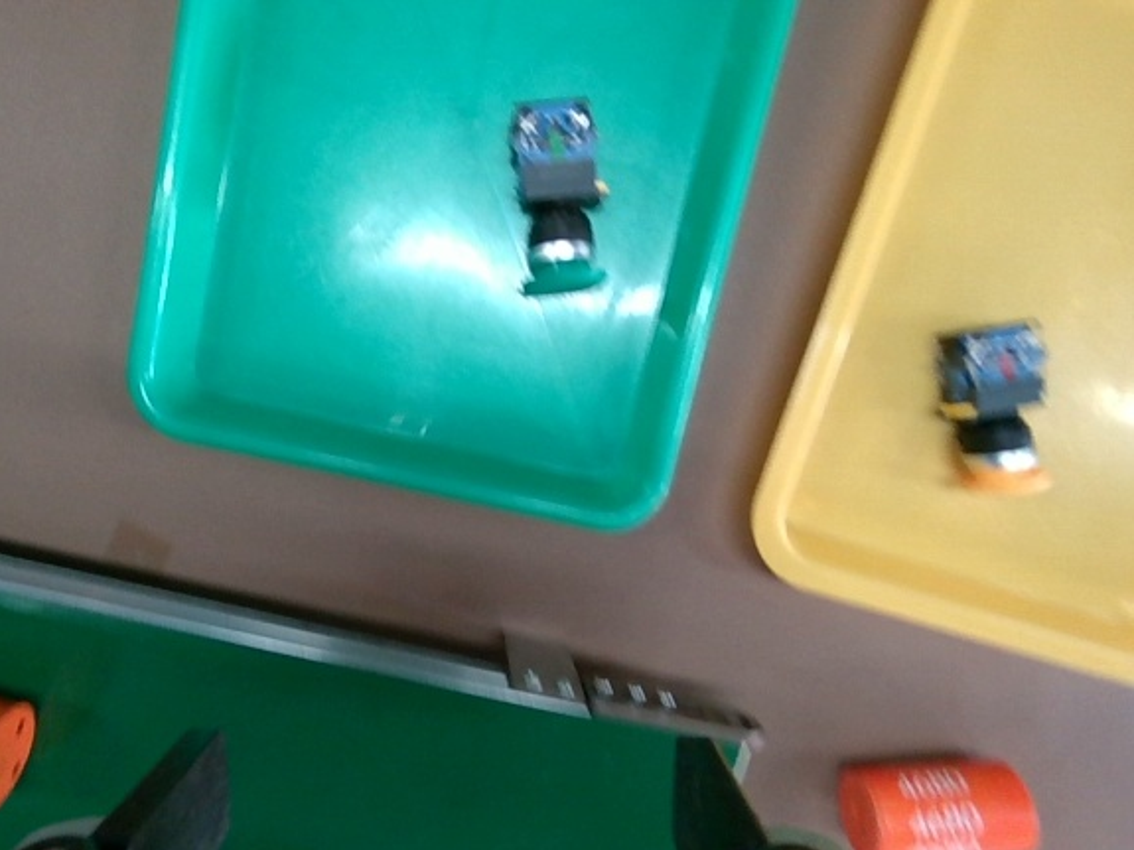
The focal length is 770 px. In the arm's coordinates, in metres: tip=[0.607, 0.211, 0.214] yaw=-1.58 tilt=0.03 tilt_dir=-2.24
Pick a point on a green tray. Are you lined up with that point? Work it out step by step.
Green tray: pixel (338, 320)
Where the gripper would land: (470, 535)
Error right in the image ≈ -0.060 m
Error up in the image ≈ 0.107 m
Image right, in the arm's axes = (cos(yaw), sin(yaw)) = (cos(-1.58), sin(-1.58)) = (-0.009, -1.000)
Image up, in the arm's axes = (-sin(yaw), cos(yaw)) = (1.000, -0.009)
Move = error right · image right + error up · image up = -0.060 · (-0.009, -1.000) + 0.107 · (1.000, -0.009) = (0.108, 0.059) m
Goal = tip + move = (0.607, 0.211) + (0.108, 0.059) = (0.715, 0.270) m
Length of the move = √(0.108² + 0.059²) = 0.123 m
Lined up (within 0.02 m)? 0.123 ≥ 0.02, so no
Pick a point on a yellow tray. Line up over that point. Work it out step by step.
Yellow tray: pixel (996, 215)
Where the gripper would land: (470, 535)
Error right in the image ≈ 0.255 m
Error up in the image ≈ 0.152 m
Image right, in the arm's axes = (cos(yaw), sin(yaw)) = (cos(-1.58), sin(-1.58)) = (-0.009, -1.000)
Image up, in the arm's axes = (-sin(yaw), cos(yaw)) = (1.000, -0.009)
Move = error right · image right + error up · image up = 0.255 · (-0.009, -1.000) + 0.152 · (1.000, -0.009) = (0.150, -0.256) m
Goal = tip + move = (0.607, 0.211) + (0.150, -0.256) = (0.757, -0.045) m
Length of the move = √(0.150² + (-0.256)²) = 0.297 m
Already lined up (within 0.02 m)? 0.297 ≥ 0.02, so no
